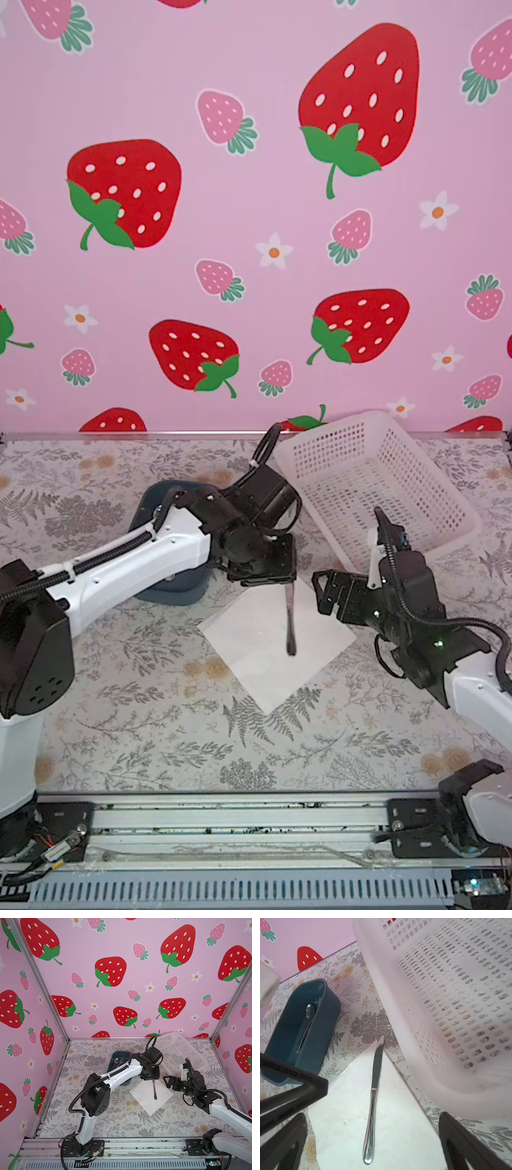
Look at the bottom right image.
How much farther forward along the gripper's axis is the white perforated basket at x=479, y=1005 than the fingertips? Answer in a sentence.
For the fingertips to be even with the white perforated basket at x=479, y=1005, the arm must advance 13.9 centimetres.
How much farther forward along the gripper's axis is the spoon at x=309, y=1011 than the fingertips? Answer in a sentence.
For the fingertips to be even with the spoon at x=309, y=1011, the arm must advance 35.0 centimetres.
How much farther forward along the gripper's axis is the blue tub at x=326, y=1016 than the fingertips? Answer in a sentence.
For the fingertips to be even with the blue tub at x=326, y=1016, the arm must advance 24.6 centimetres.
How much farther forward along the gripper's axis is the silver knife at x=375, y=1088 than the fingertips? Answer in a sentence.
For the fingertips to be even with the silver knife at x=375, y=1088, the arm must advance 11.8 centimetres.
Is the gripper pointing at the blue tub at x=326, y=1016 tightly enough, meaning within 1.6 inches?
No
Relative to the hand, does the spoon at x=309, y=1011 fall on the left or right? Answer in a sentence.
Compared with the jaws, the spoon at x=309, y=1011 is off to the left.
